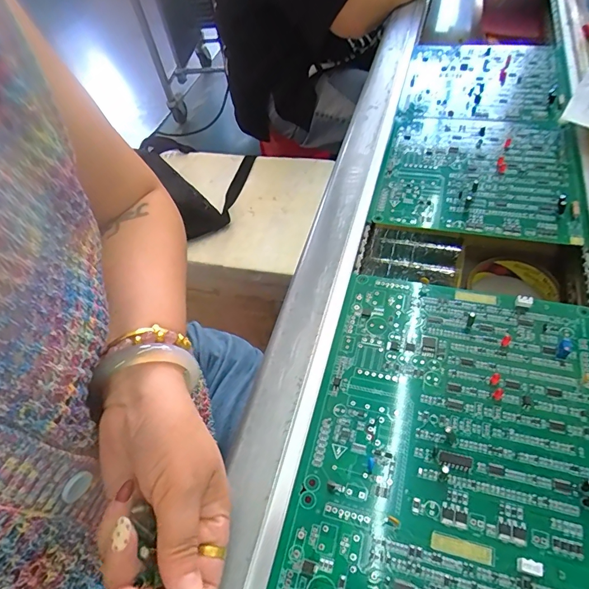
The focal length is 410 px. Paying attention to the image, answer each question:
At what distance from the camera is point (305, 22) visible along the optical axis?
2.563 ft

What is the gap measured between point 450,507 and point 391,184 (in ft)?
0.98

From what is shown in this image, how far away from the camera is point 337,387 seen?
297 mm

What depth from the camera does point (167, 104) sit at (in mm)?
1908

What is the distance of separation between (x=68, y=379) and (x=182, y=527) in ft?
0.30

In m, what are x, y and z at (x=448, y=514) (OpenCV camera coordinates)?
(0.092, 0.131, 0.241)

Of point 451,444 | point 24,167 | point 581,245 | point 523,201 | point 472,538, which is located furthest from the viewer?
point 523,201

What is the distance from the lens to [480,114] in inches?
18.98

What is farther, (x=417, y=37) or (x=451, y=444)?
(x=417, y=37)

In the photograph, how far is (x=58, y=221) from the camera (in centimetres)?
21.6

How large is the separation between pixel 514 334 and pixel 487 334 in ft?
0.06

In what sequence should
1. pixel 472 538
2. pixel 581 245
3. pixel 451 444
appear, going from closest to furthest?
pixel 472 538 → pixel 451 444 → pixel 581 245

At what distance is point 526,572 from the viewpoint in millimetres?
218

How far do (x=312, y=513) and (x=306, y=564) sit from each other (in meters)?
0.03

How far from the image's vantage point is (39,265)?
196 mm

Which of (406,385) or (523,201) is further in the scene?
(523,201)

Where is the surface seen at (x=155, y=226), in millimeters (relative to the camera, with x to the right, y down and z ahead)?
(-111, -55, 332)

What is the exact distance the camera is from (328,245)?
0.37m

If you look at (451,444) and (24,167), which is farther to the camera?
(451,444)

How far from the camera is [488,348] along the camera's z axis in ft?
0.98

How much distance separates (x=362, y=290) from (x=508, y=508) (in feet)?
0.60

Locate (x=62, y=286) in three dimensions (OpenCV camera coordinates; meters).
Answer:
(-0.116, -0.004, 0.208)

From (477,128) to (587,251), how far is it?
0.18m
